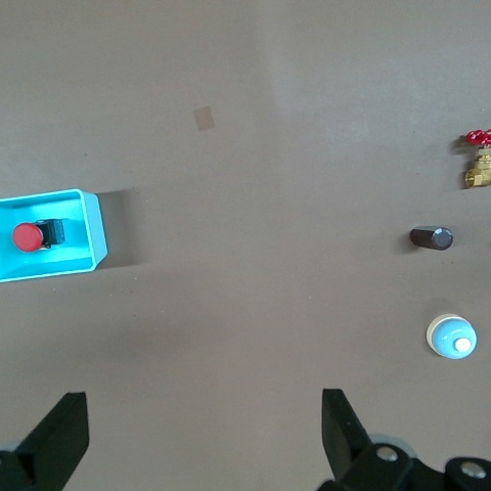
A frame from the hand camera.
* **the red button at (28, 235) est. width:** 3.8 centimeters.
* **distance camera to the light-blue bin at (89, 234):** 51.9 centimeters.
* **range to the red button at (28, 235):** 50.9 centimeters.
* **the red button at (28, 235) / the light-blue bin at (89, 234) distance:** 7.7 centimeters.
